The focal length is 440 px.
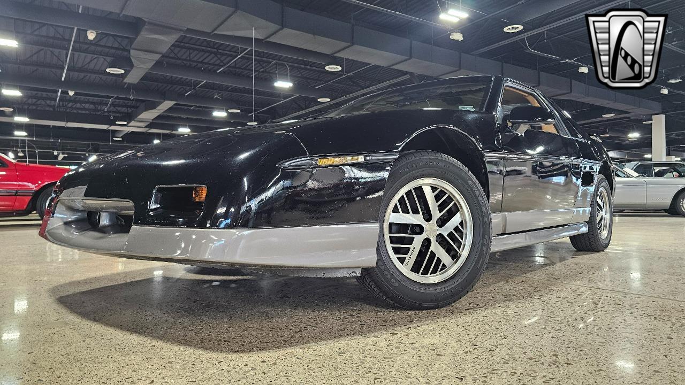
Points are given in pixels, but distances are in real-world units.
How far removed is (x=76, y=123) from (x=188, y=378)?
22.4 m

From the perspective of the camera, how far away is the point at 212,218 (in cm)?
149

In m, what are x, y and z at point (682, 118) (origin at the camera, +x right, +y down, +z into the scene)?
(18.39, -3.99, 23.64)

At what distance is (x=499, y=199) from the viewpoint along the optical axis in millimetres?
2271

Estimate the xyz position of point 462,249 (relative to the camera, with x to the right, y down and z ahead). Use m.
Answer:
(0.54, 0.26, 1.96)

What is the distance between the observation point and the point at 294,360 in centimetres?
129

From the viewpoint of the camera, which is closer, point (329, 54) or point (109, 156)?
point (109, 156)

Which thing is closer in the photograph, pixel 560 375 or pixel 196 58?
pixel 560 375

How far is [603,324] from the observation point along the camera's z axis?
162cm

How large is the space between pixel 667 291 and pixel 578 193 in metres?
1.04

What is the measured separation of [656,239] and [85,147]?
33111 millimetres

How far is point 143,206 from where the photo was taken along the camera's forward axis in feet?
5.47

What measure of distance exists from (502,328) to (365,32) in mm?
9151

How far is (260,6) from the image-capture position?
8086mm

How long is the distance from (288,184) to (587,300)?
1471mm

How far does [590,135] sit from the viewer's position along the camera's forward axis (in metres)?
3.66

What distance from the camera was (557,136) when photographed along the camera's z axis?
288cm

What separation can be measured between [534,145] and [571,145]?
689mm

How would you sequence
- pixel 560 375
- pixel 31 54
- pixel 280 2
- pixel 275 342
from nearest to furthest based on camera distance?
pixel 560 375 < pixel 275 342 < pixel 280 2 < pixel 31 54

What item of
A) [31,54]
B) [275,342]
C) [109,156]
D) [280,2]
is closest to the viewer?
[275,342]

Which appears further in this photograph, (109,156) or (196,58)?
(196,58)

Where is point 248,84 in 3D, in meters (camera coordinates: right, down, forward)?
(-3.11, -3.59, 14.44)

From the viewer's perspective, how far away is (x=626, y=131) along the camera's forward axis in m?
28.9
